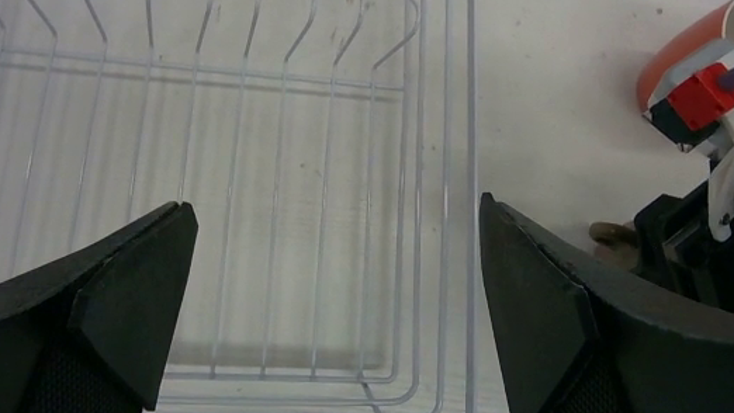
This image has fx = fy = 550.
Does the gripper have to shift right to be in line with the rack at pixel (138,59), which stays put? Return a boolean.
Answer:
false
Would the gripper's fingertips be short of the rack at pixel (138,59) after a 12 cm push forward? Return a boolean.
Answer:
true
